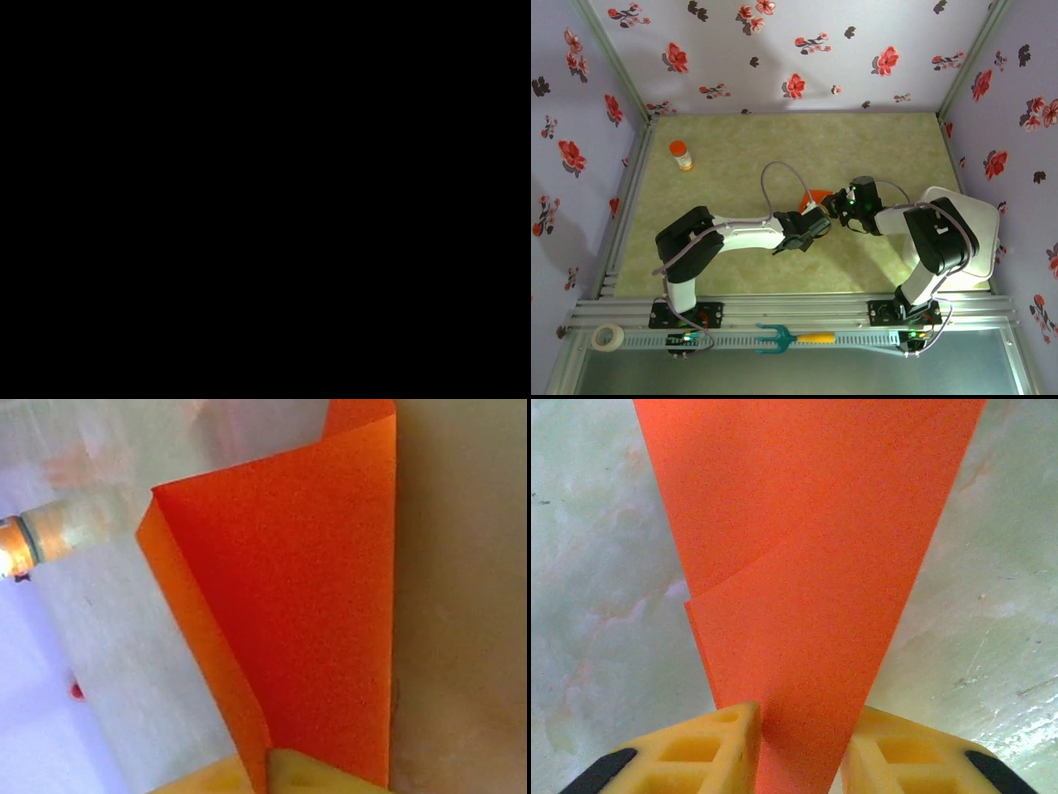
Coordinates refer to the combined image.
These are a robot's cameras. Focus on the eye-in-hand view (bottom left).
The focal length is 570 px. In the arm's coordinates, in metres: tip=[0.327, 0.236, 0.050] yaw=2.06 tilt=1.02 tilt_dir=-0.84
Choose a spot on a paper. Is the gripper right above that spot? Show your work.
Paper: at (310, 602)
Going straight down, the gripper lands at: (394, 702)
Gap right in the picture ≈ -0.015 m
Gap up in the picture ≈ 0.018 m
Picture right, in the arm's axes = (cos(yaw), sin(yaw)) = (cos(2.06), sin(2.06)) = (-0.470, 0.883)
Picture up, in the arm's axes = (-sin(yaw), cos(yaw)) = (-0.883, -0.470)
Move = gap right × picture right + gap up × picture up = -0.015 × (-0.470, 0.883) + 0.018 × (-0.883, -0.470) = (-0.009, -0.022) m
Goal = tip + move = (0.327, 0.236) + (-0.009, -0.022) = (0.318, 0.214) m
Distance to move = √((-0.009)² + (-0.022)²) = 0.024 m
Lined up (within 0.02 m)? 0.024 ≥ 0.02, so no
